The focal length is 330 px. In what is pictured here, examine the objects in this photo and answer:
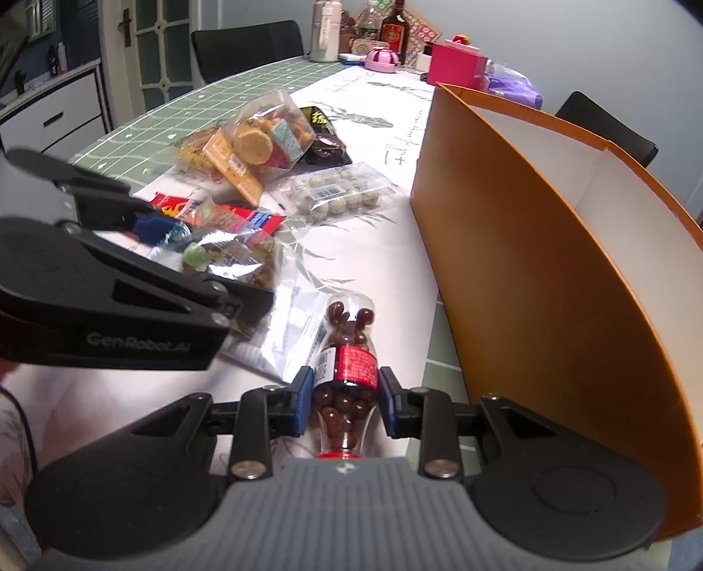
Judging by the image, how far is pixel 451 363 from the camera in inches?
7.23

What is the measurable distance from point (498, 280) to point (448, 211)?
0.075m

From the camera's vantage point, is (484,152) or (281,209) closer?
(484,152)

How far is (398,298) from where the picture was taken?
212 mm

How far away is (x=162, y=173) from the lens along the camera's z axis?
29.6cm

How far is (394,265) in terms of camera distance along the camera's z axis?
232 mm

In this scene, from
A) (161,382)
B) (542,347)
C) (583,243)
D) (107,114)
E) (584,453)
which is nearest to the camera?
(584,453)

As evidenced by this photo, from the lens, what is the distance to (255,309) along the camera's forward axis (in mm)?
150

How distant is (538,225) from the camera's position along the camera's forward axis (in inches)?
4.45

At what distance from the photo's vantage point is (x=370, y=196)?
0.267m

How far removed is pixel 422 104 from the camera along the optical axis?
52.9cm

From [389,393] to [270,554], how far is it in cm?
7.8

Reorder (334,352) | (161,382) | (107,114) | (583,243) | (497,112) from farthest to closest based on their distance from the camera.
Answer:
(107,114)
(497,112)
(161,382)
(334,352)
(583,243)

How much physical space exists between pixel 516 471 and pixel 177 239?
16.6 cm

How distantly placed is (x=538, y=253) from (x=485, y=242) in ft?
0.143

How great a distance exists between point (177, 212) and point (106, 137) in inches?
13.00

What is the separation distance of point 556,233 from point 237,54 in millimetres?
916

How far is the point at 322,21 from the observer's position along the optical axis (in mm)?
645

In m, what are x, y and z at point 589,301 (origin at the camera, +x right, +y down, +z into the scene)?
(0.079, 0.001, 0.086)

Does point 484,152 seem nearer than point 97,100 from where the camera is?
Yes

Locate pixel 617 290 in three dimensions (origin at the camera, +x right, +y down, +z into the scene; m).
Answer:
(0.080, -0.002, 0.074)

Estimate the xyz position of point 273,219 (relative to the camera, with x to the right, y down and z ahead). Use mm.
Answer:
(-55, -58, 239)

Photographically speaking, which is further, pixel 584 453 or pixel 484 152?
pixel 484 152
